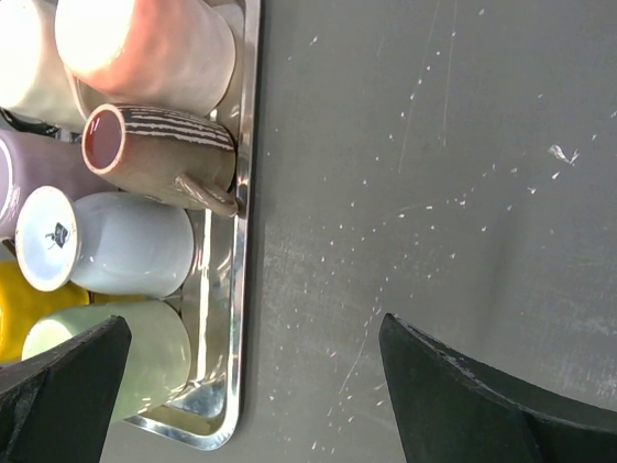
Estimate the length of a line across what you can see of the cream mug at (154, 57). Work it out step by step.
True size ≈ 11.3 cm
Edge pixels: (62, 57), (234, 57)
Size in pixels = 234 - 62 = 172 px
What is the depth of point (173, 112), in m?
0.274
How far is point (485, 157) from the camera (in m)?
0.227
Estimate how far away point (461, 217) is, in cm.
23.4
